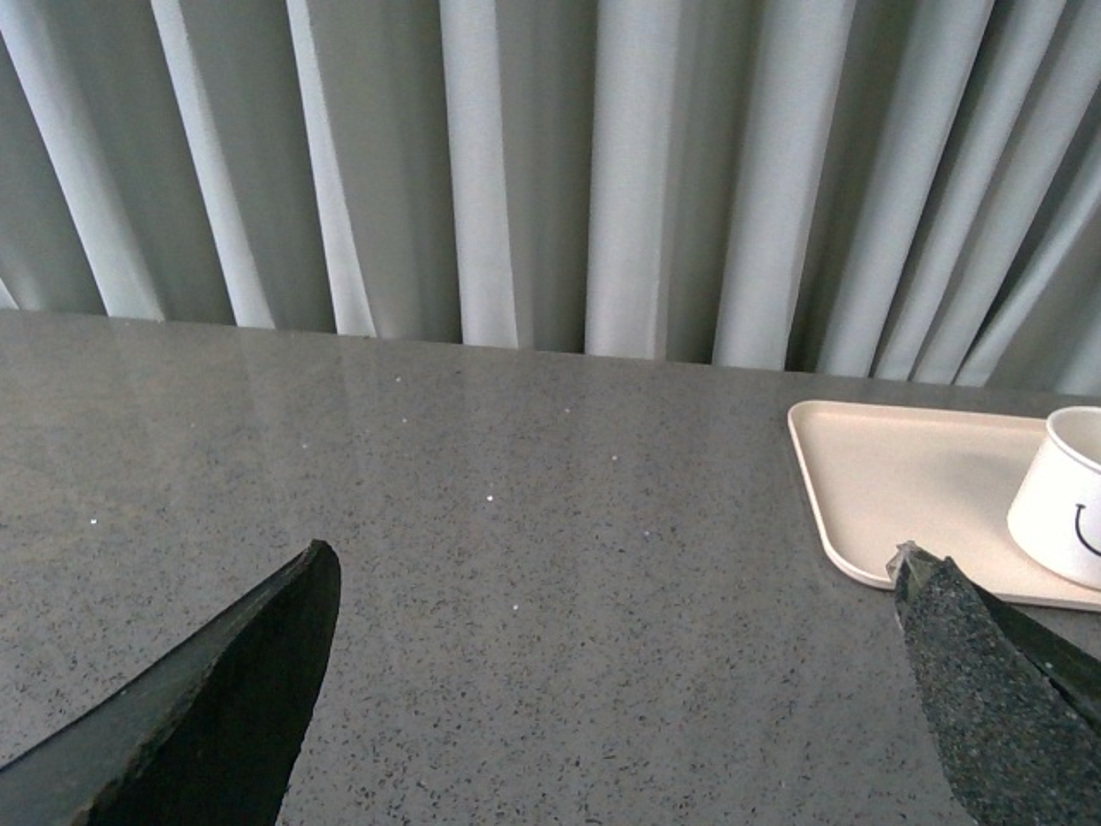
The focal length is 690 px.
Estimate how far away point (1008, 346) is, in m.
0.637
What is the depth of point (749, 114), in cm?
56.5
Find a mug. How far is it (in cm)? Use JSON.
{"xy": [1070, 499], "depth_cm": 39.5}
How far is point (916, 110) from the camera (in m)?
0.525
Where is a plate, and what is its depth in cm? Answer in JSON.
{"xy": [895, 491], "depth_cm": 51.0}
